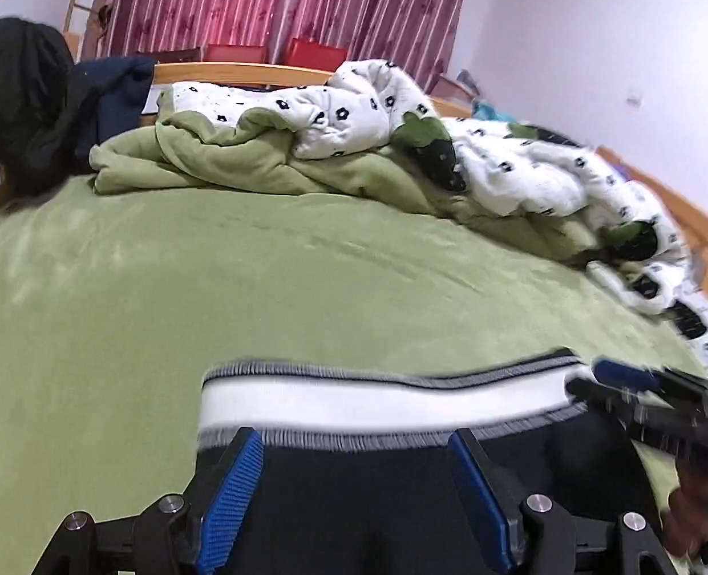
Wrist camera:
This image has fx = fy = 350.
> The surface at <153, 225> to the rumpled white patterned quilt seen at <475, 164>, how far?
It comes to 24 in.
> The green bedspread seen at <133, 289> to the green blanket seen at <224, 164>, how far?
It comes to 14 in.
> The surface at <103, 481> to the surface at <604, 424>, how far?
It comes to 15 in.
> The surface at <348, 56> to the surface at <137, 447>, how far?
It comes to 94 in.
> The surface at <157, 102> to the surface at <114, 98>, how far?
It comes to 5 in.
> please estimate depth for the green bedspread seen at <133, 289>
About 13 in.
